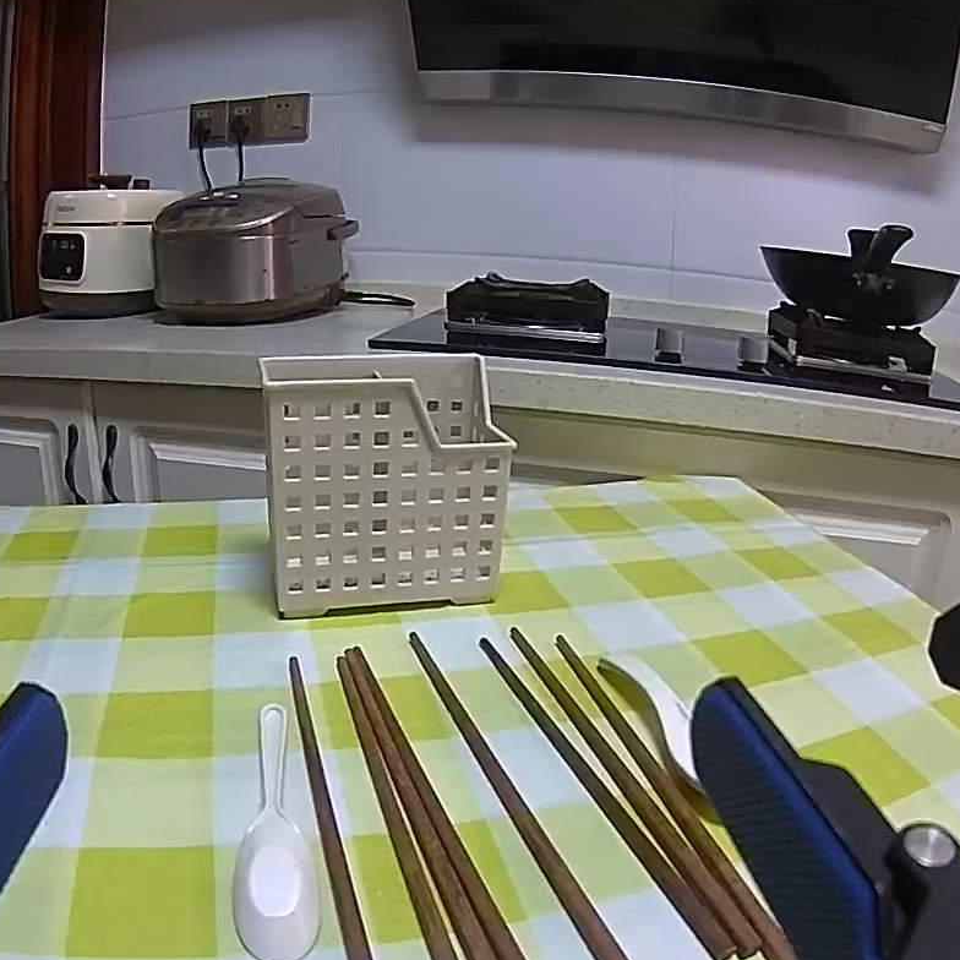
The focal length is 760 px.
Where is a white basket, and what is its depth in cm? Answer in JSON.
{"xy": [382, 491], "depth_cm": 44.5}
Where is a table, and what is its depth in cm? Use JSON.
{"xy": [90, 601], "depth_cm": 47.2}
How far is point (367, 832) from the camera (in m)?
0.29
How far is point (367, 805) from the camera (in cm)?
30.6
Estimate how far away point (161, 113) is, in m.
1.40
